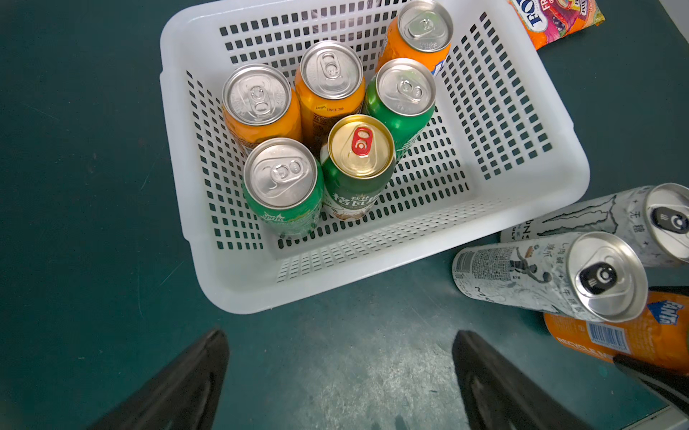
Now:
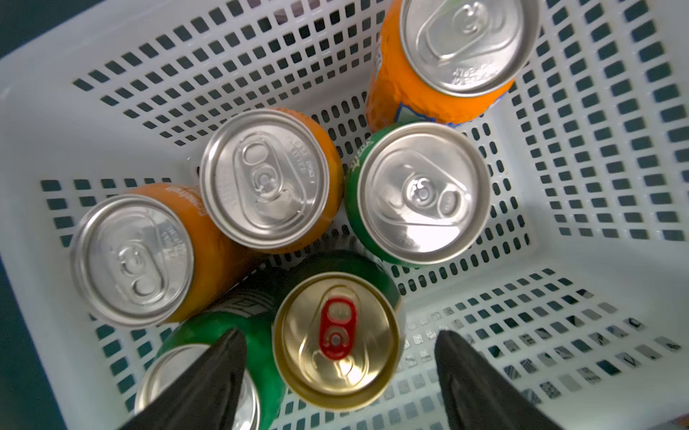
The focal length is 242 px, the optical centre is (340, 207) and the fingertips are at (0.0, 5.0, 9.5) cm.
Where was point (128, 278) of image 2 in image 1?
[254, 100]
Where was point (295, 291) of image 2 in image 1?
[342, 121]
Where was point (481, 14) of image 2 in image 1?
[430, 23]
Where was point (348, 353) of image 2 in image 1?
[367, 153]
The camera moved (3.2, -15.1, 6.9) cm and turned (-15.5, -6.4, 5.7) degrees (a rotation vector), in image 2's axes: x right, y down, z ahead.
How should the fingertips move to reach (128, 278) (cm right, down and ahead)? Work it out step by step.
Same point in image 1: (254, 100)
Lens distortion: small
With the camera's turn undone = (254, 100) rotated by (15.5, 6.4, -5.7) degrees = (257, 25)
Shift in y = 25 − 278 = -253 px
Pixels from centre = 25 − 207 = -182 px
Depth = (focal length × move down − pixels from centre × move ahead) / shift = (242 × (-15.1) − (-182) × 6.9) / (-253) = (-3654.2 − (-1255.8)) / (-253) = -2398.4 / (-253) = 9.5 cm
Right of the camera ≈ -8.3 cm
Down from the camera ≈ 2.6 cm
From the fingertips = (right, down, depth) − fingertips = (-8.3, 2.6, 9.5) − (0.0, 5.0, 9.5) = (-8.3, -2.4, 0.0) cm
Between the fingers? no
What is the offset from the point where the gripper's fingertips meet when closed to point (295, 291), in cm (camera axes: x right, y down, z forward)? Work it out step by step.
Same point in image 1: (342, 121)
Lens distortion: small
With the camera's turn undone = (342, 121) rotated by (15.5, 6.4, -5.7) degrees = (358, 35)
Shift in y = 35 − 291 = -256 px
Pixels from centre = 35 − 207 = -172 px
Depth = (focal length × move down − pixels from centre × move ahead) / shift = (242 × (-15.1) − (-172) × 6.9) / (-256) = (-3654.2 − (-1186.8)) / (-256) = -2467.4 / (-256) = 9.6 cm
Right of the camera ≈ -1.8 cm
Down from the camera ≈ 3.1 cm
From the fingertips = (right, down, depth) − fingertips = (-1.8, 3.1, 9.6) − (0.0, 5.0, 9.5) = (-1.8, -1.9, 0.1) cm
Between the fingers? maybe
